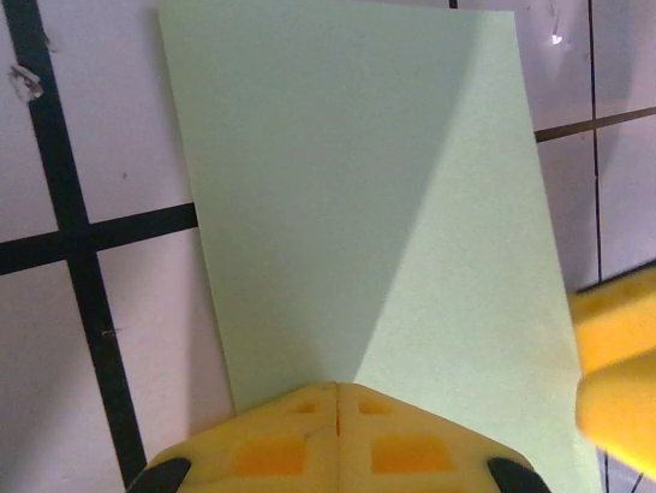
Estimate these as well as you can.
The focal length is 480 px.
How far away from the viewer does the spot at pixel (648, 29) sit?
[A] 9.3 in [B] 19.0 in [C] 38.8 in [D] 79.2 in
[A]
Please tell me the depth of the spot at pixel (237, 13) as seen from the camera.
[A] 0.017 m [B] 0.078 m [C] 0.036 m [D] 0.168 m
[B]
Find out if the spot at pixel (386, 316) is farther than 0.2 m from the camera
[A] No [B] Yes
[A]
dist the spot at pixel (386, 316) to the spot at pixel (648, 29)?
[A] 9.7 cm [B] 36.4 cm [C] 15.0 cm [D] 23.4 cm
[D]
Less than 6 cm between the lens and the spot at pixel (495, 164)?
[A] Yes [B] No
[B]
